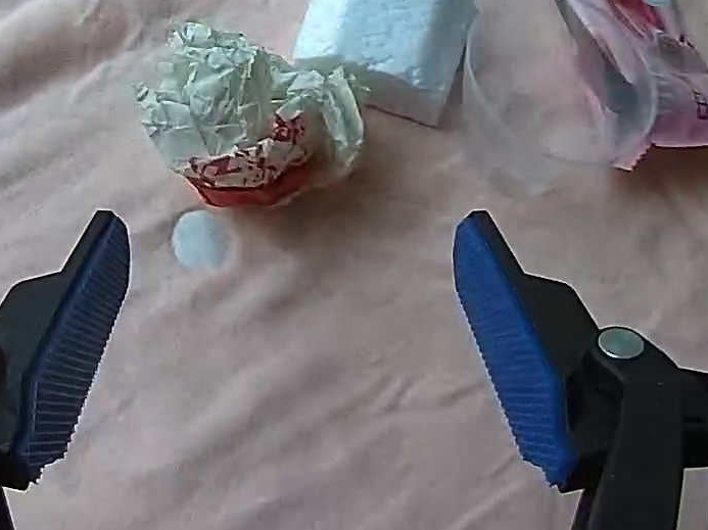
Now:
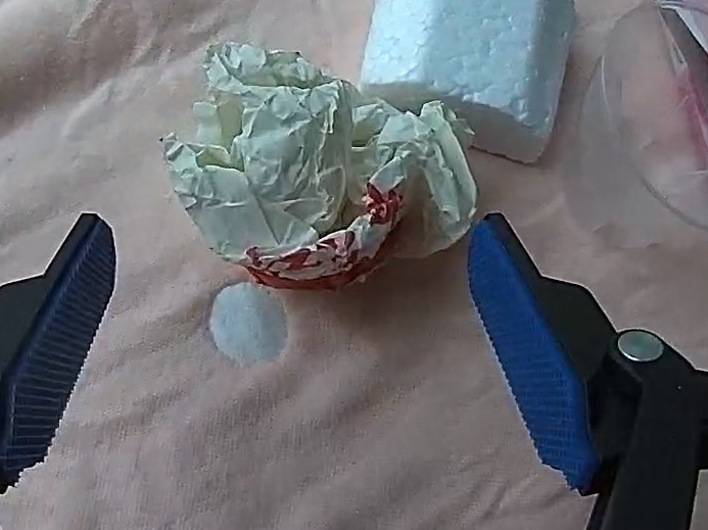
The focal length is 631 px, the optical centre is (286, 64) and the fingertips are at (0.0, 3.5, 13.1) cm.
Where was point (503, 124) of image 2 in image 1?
[404, 90]
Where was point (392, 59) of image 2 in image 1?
[315, 40]
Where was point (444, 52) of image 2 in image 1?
[355, 33]
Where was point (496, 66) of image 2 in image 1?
[396, 44]
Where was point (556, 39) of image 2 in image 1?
[454, 25]
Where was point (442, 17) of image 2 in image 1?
[355, 8]
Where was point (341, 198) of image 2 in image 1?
[258, 126]
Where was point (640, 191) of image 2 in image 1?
[534, 151]
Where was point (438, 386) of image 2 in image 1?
[351, 294]
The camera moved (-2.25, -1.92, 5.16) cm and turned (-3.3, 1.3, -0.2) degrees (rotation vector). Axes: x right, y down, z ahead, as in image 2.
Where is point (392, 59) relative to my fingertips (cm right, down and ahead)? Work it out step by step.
Match in image 1: (315, 40)
Lens distortion: small
Corrected for the turn = (315, 40) rotated by (3.3, -1.3, 0.2) degrees = (301, 4)
Shift in x = 301 - 392 = -91 px
Pixels from centre = 301 - 286 = 15 px
Depth = (focal length * move right - pixels from centre * move ahead) / shift = (631 * (-2.25) - 15 * 5.16) / (-91) = (-1419.75 - 77.4) / (-91) = -1497.15 / (-91) = 16.5 cm
Right of the camera = (x - centre x) * depth / focal length = (392 - 286) * 16.5 / 631 = 2.8 cm
Down from the camera = (y - centre y) * depth / focal length = (59 - 64) * 16.5 / 631 = -0.1 cm
Offset = (right, down, depth) - fingertips = (2.8, -0.1, 16.5) - (0.0, 3.5, 13.1) = (2.8, -3.6, 3.4) cm
Between the fingers? no
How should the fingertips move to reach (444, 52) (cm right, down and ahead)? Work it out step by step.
Match in image 1: (355, 33)
Lens distortion: small
Corrected for the turn = (355, 33) rotated by (3.3, -1.3, 0.2) degrees = (341, -3)
Shift in x = 341 - 444 = -103 px
Pixels from centre = 341 - 286 = 55 px
Depth = (focal length * move right - pixels from centre * move ahead) / shift = (631 * (-2.25) - 55 * 5.16) / (-103) = (-1419.75 - 283.8) / (-103) = -1703.55 / (-103) = 16.5 cm
Right of the camera = (x - centre x) * depth / focal length = (444 - 286) * 16.5 / 631 = 4.1 cm
Down from the camera = (y - centre y) * depth / focal length = (52 - 64) * 16.5 / 631 = -0.3 cm
Offset = (right, down, depth) - fingertips = (4.1, -0.3, 16.5) - (0.0, 3.5, 13.1) = (4.1, -3.8, 3.4) cm
Between the fingers? no
